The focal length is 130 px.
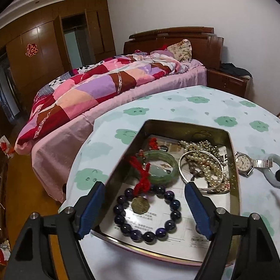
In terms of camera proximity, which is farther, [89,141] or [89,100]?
[89,100]

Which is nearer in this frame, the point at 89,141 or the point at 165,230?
the point at 165,230

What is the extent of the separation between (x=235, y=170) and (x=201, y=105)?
0.25 m

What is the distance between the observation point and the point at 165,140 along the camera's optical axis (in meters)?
0.25

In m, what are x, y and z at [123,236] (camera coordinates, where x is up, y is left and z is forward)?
(-0.107, 0.019, 0.120)

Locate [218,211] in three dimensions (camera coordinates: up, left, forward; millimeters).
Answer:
(-44, -49, 63)

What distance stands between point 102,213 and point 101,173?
7.4 centimetres

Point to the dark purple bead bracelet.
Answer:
(147, 214)

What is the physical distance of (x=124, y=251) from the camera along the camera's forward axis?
10.9 centimetres

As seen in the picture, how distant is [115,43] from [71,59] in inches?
50.82

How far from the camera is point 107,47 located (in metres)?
2.77

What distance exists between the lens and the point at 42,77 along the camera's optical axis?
209.6 centimetres

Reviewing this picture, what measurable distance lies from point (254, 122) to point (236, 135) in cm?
10.8

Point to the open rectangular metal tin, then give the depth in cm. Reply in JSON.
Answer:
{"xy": [234, 172], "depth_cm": 13.2}

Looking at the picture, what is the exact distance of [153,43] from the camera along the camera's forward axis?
5.981ft

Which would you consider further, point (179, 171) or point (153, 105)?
point (153, 105)

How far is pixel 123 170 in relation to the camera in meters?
0.18

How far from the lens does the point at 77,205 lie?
0.07 m

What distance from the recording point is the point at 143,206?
0.502ft
